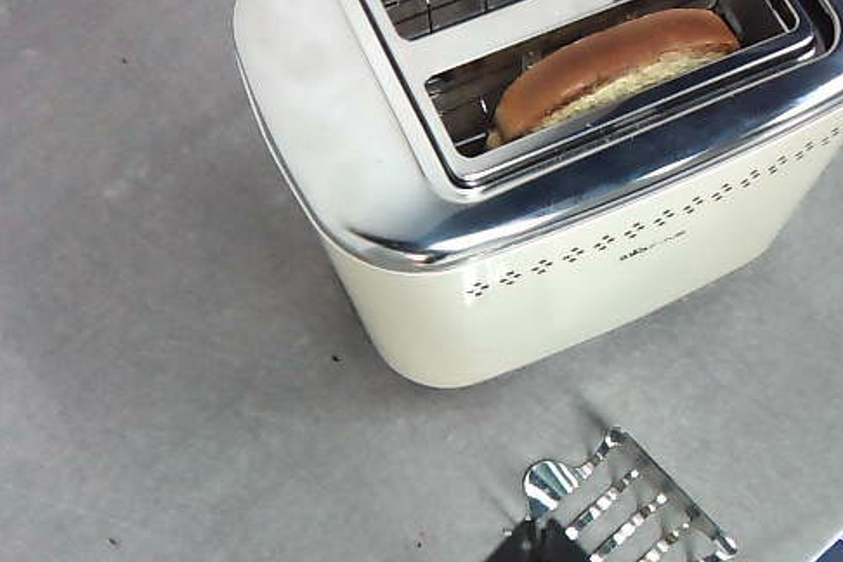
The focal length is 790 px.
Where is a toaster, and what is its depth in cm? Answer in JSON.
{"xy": [481, 259], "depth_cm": 28.1}
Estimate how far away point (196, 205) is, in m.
0.466
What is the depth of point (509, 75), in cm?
30.4
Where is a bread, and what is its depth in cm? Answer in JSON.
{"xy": [632, 56], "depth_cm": 29.5}
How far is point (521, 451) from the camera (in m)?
0.432
